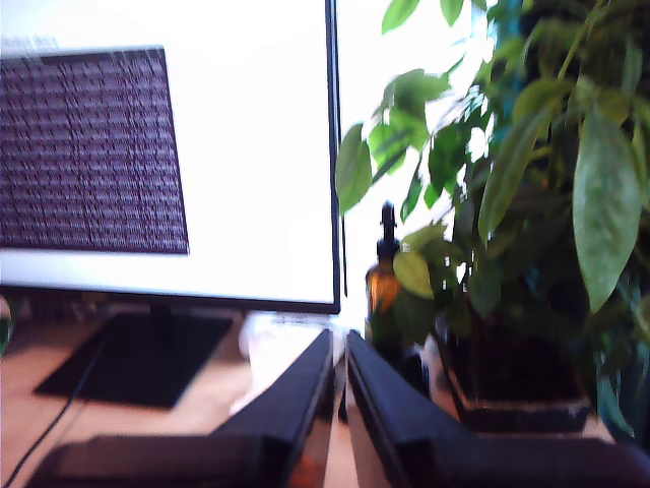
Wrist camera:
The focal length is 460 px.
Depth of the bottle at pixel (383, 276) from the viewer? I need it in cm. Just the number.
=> 54.5
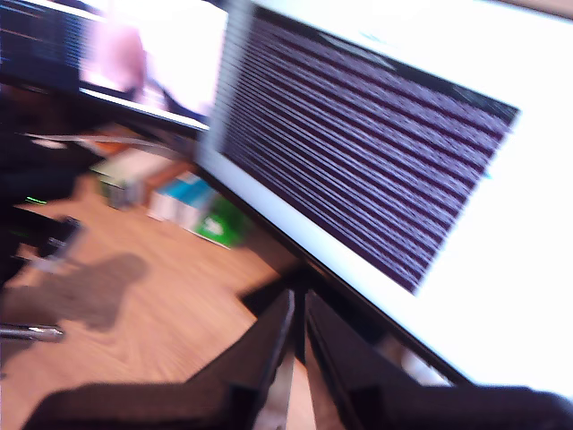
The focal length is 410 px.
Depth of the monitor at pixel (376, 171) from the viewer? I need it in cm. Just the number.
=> 42.5
